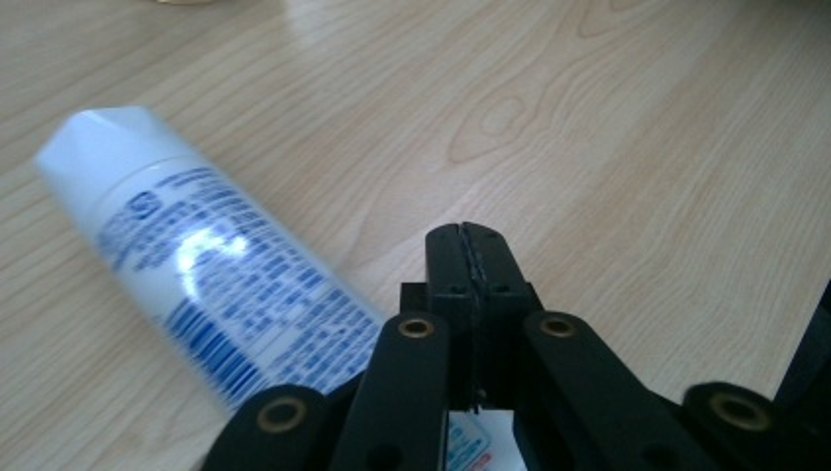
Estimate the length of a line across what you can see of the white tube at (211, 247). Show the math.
Actual size: about 3.8 cm
Edges: (149, 316), (253, 202)
Size in pixels = sqrt((253 - 149)^2 + (316 - 202)^2) = 154 px
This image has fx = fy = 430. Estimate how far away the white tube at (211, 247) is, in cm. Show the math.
Depth = focal length * actual size / size in pixels = 430 * 3.8 / 154 = 10.6 cm
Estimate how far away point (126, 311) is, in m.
0.130
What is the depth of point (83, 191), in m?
0.107
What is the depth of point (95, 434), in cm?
11.5
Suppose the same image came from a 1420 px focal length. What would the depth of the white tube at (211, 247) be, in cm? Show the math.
Depth = focal length * actual size / size in pixels = 1420 * 3.8 / 154 = 35.0 cm
